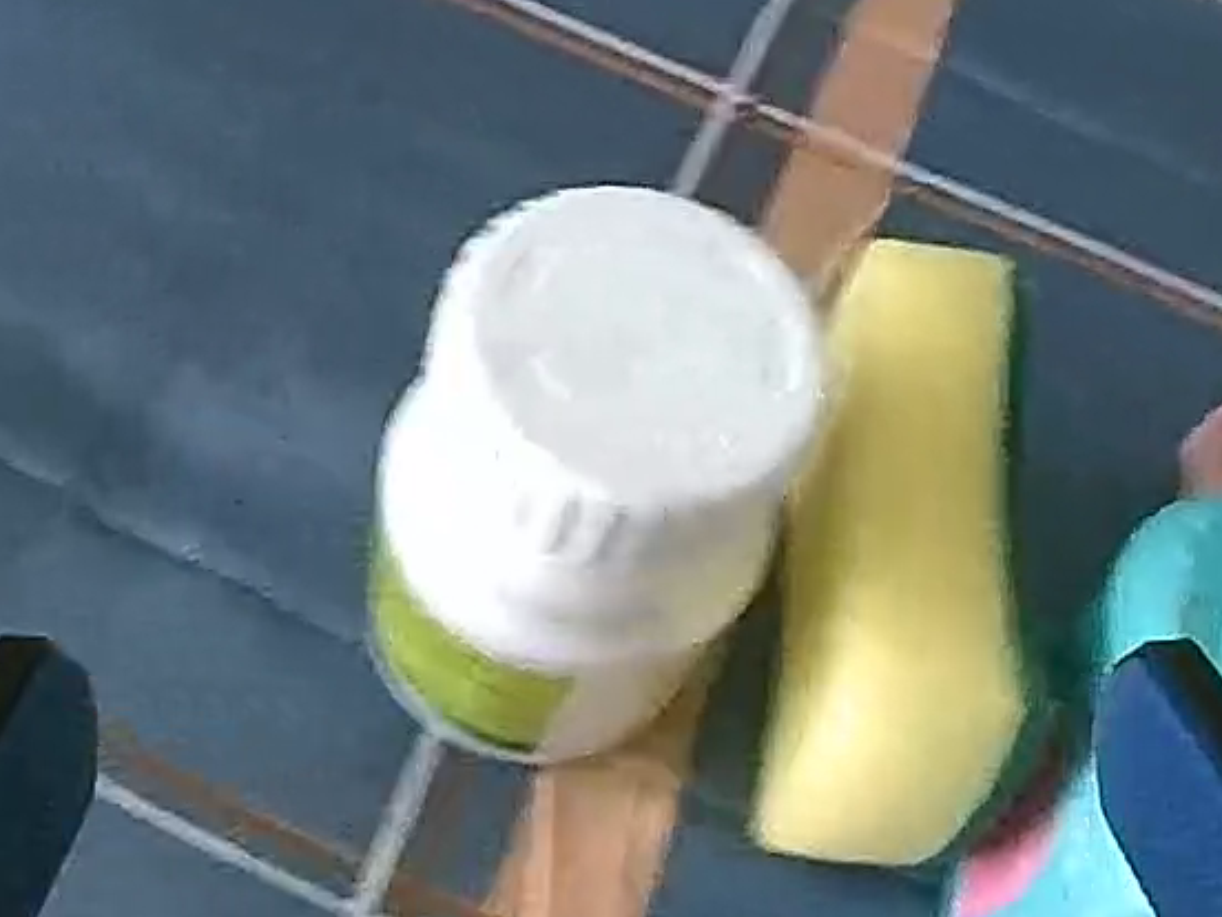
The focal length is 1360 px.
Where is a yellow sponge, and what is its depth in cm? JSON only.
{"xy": [906, 685], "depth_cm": 17.6}
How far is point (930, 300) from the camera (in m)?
0.215
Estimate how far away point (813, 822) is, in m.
0.196
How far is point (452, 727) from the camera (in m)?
0.223
